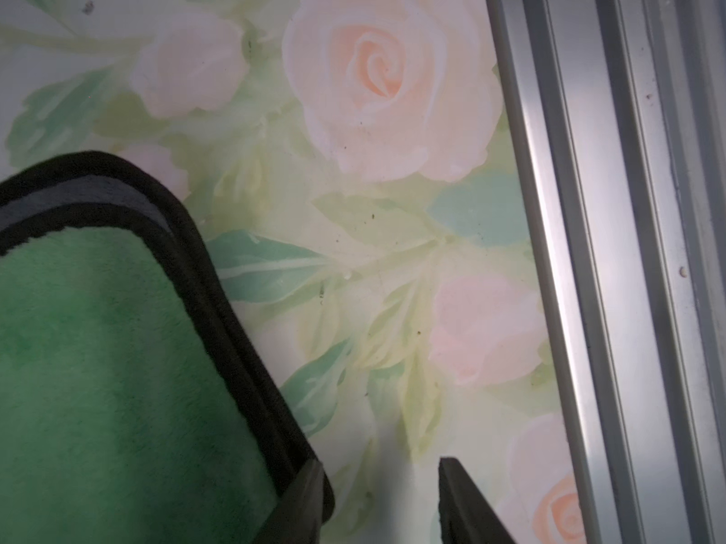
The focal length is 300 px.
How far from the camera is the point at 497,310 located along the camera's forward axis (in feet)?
0.389

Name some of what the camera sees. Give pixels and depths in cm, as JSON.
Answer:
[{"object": "metal rail", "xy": [614, 235], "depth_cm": 11.9}]

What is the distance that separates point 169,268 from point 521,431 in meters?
0.146

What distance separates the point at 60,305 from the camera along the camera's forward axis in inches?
4.41

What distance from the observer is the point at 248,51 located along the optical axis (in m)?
0.121

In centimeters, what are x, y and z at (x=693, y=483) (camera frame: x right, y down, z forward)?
(14.0, 8.3, 11.6)

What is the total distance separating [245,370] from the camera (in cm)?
11.3

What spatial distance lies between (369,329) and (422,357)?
0.023 meters

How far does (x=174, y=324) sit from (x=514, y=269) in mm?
129

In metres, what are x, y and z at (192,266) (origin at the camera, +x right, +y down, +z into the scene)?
(-0.060, -0.002, 0.114)

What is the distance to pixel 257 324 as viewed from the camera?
118 millimetres

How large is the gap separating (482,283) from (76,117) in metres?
0.163

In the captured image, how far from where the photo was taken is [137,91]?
0.121m

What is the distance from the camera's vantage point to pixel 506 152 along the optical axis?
12.0cm

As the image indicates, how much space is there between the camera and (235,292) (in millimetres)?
118
